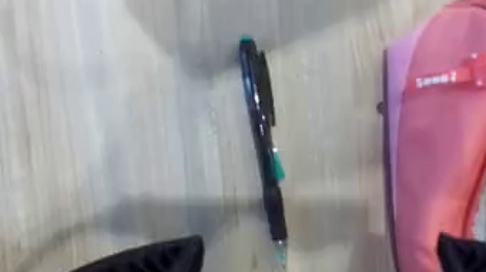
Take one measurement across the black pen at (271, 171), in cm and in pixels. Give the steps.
Actual size ≈ 14.3 cm
Opposite edges: (249, 38), (286, 258)
Size in the image = √((286 − 249)² + (258 − 38)²) = 223 px
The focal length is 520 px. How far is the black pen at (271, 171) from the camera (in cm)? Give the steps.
Depth = focal length × actual size / size in the image = 520 × 14.3 / 223 = 33.3 cm
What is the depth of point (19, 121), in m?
0.312
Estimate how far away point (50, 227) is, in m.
0.319
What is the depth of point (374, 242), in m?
0.357
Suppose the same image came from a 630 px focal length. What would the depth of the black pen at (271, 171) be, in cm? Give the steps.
Depth = focal length × actual size / size in the image = 630 × 14.3 / 223 = 40.4 cm
